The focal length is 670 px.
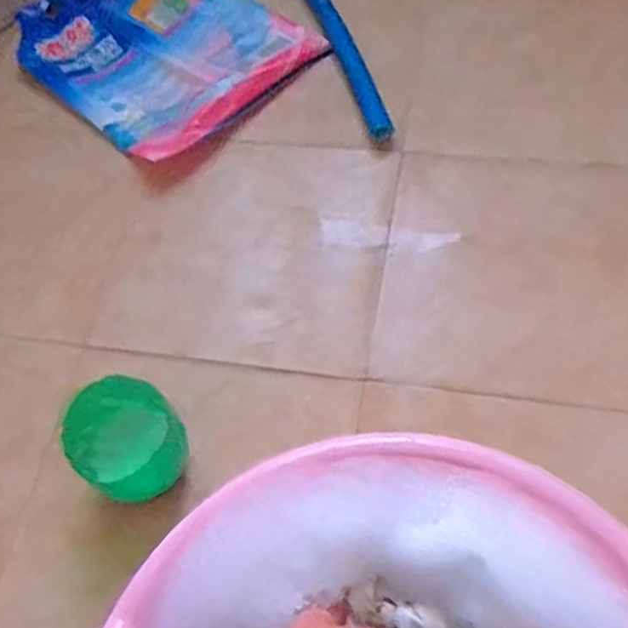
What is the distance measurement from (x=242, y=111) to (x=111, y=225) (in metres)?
0.221

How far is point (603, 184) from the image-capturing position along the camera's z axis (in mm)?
741

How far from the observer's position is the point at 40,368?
685 mm

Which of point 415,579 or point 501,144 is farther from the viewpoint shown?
point 501,144

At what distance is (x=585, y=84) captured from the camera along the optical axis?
852mm

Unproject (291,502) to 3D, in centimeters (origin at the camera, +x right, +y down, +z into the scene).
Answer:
(-1.5, 12.8, 45.2)

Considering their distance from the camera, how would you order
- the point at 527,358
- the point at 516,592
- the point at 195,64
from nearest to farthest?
the point at 516,592
the point at 527,358
the point at 195,64

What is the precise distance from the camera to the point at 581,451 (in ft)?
1.991

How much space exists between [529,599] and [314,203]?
0.487 metres

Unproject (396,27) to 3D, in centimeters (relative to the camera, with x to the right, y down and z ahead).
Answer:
(11.6, -40.4, 94.8)

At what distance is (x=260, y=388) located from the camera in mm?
663

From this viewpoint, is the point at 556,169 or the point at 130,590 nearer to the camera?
the point at 130,590

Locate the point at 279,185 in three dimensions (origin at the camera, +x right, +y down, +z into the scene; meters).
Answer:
(-0.040, -0.151, 0.785)

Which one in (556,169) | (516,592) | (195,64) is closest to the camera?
(516,592)

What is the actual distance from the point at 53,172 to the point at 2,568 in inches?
17.59

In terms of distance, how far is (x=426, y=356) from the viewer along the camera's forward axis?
0.652 m

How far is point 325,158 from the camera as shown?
808 mm

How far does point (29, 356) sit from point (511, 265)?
504 millimetres

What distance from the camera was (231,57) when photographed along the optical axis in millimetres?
887

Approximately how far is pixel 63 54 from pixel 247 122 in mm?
297

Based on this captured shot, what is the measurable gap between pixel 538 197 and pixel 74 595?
0.615 metres

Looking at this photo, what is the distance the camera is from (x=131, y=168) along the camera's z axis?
80.5cm

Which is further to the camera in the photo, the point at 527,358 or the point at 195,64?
the point at 195,64
